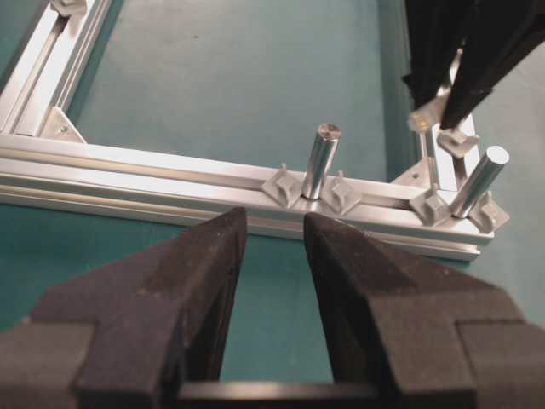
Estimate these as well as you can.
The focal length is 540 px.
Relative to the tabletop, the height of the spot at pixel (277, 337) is 0 cm.
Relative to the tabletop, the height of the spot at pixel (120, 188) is 3 cm.
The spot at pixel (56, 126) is 2 cm above the tabletop.
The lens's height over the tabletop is 28 cm.
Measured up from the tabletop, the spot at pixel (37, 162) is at 3 cm.
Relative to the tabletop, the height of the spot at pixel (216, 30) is 0 cm.
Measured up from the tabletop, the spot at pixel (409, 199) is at 3 cm.
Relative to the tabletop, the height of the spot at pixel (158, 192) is 3 cm.
